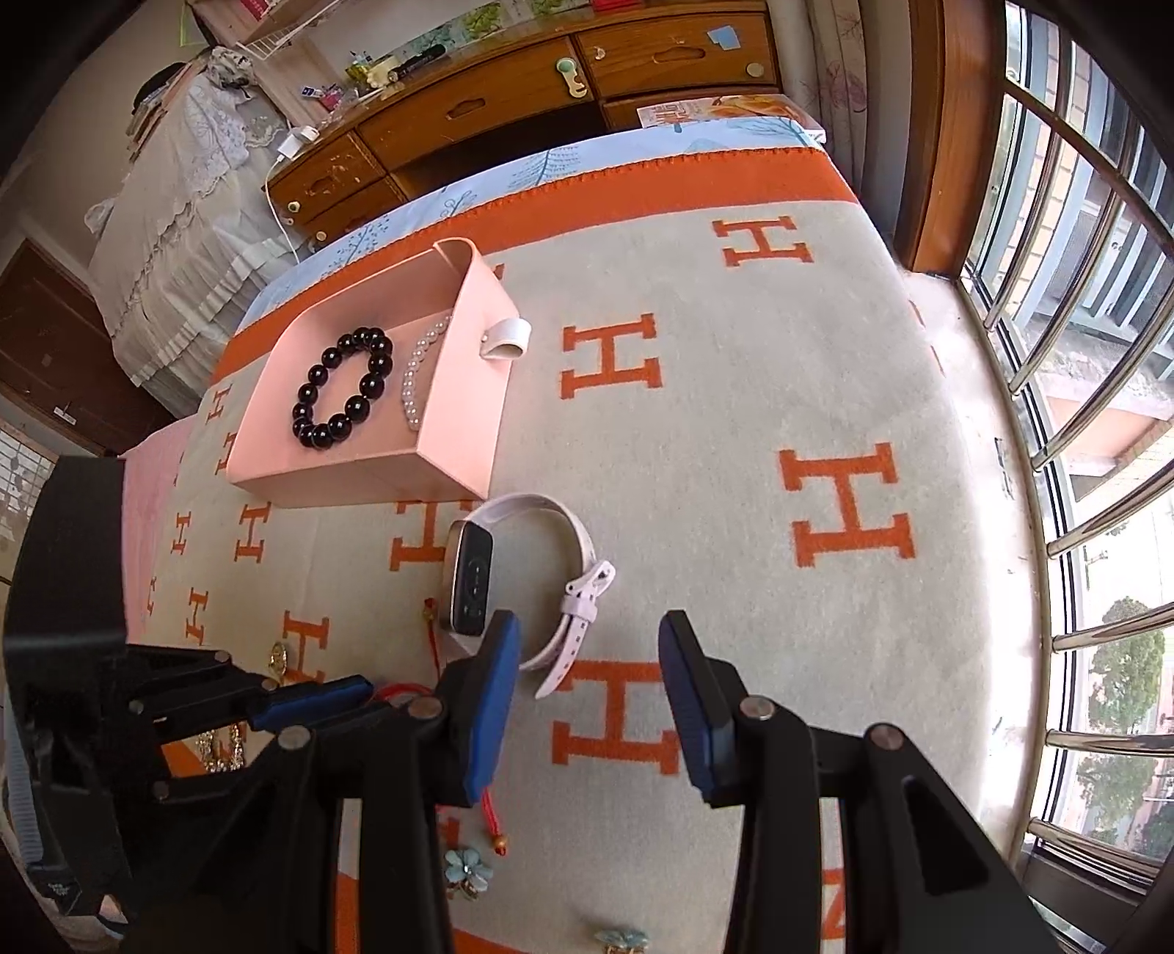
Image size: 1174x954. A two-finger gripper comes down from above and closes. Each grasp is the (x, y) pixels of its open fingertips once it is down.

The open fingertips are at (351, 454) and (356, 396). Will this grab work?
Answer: Yes

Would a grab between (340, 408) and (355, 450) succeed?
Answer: Yes

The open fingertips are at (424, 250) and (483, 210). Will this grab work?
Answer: No

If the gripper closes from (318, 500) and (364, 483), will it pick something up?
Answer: No

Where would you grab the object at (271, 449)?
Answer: [[337, 536], [358, 449]]

